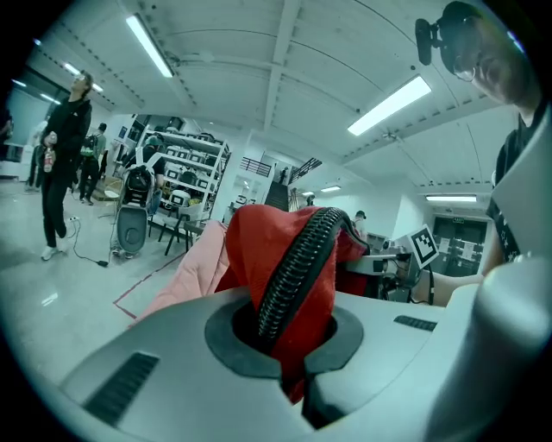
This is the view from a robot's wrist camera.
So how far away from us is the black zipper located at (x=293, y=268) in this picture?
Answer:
0.067 m
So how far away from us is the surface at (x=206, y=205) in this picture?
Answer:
2.420 m
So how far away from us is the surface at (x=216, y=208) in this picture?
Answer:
2.592 m
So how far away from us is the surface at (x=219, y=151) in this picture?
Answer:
2.228 m
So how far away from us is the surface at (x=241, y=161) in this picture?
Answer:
2.628 m
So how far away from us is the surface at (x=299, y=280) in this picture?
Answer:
0.064 m
